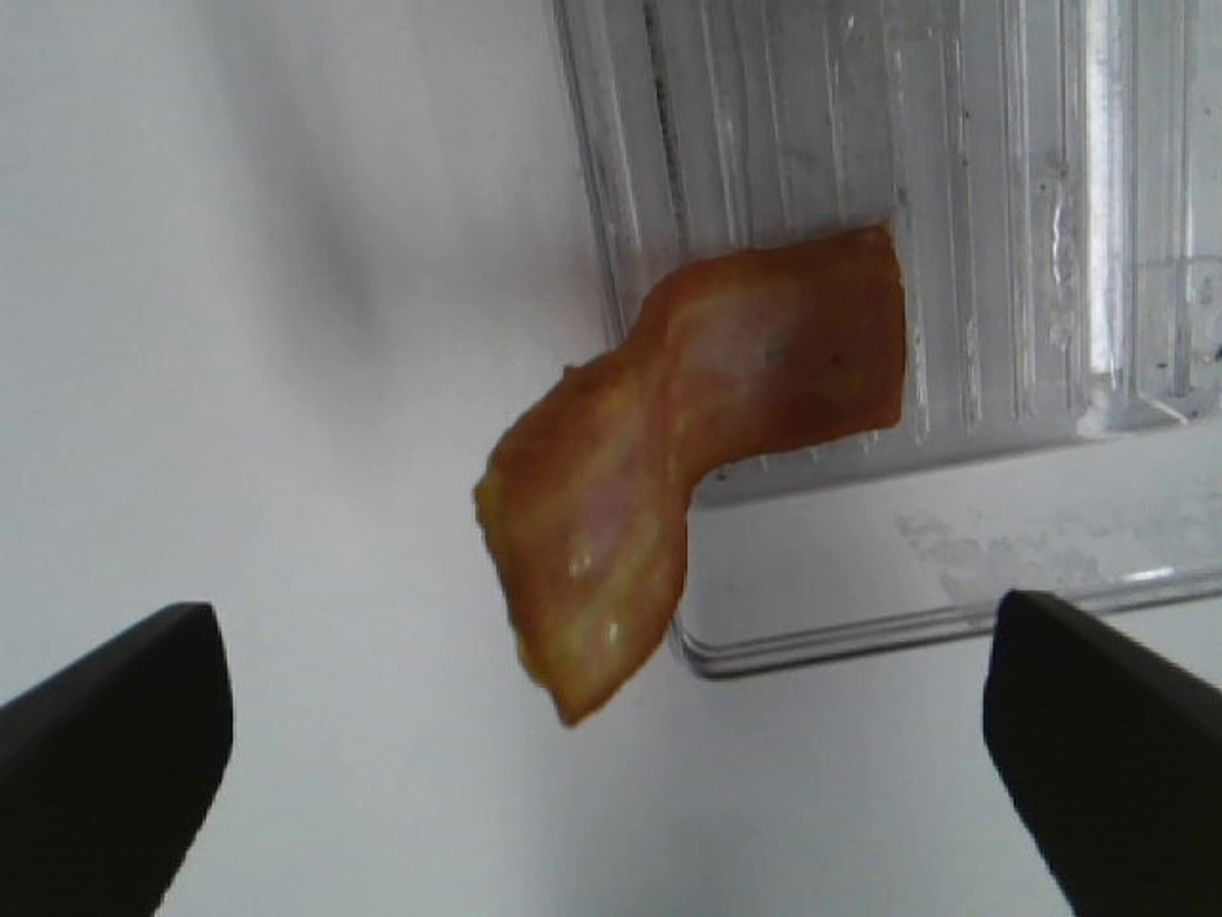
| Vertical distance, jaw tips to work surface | 3.5 inches |
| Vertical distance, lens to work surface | 7.6 inches |
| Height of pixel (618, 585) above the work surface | 2.9 inches |
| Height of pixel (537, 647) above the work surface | 3.4 inches |
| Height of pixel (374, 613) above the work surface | 0.0 inches |
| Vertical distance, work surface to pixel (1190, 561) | 1.7 inches |
